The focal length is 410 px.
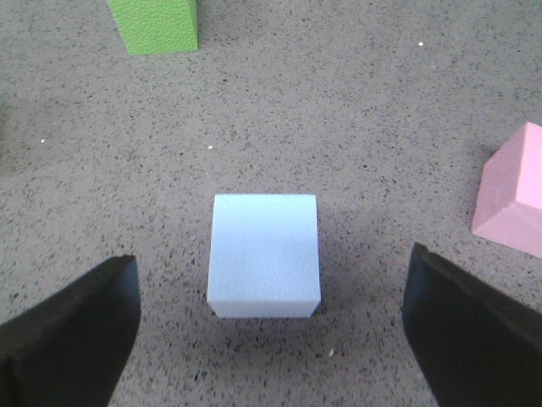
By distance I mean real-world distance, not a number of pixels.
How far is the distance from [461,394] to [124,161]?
0.291 m

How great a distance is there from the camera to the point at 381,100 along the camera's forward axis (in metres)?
0.351

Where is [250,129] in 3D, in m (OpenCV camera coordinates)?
(-0.017, -0.045, 0.337)

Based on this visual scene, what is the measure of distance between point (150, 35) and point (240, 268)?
0.229 metres

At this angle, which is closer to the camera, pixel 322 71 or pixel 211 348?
pixel 211 348

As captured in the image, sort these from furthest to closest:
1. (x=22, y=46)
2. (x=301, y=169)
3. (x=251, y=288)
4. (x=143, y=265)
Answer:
(x=22, y=46), (x=301, y=169), (x=143, y=265), (x=251, y=288)

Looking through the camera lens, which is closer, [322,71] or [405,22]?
[322,71]

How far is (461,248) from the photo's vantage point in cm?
29.4

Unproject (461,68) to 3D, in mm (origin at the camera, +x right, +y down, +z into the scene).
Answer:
(166, -102, 366)

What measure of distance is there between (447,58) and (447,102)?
0.048m

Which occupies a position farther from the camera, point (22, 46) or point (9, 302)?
point (22, 46)

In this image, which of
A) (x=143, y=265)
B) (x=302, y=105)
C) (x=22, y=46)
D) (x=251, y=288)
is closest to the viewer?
(x=251, y=288)

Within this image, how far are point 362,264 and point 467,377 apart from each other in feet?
0.688

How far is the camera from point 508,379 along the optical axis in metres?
0.071

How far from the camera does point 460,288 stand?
0.276ft

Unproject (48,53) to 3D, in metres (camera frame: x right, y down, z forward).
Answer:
(-0.198, -0.116, 0.371)

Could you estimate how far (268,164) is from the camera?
322 millimetres

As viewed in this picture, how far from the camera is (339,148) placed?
0.329 m

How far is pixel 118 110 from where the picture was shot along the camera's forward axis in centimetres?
34.5

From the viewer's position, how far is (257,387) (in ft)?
0.837

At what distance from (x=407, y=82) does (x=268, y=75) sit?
0.120 metres

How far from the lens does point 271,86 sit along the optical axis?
0.357m
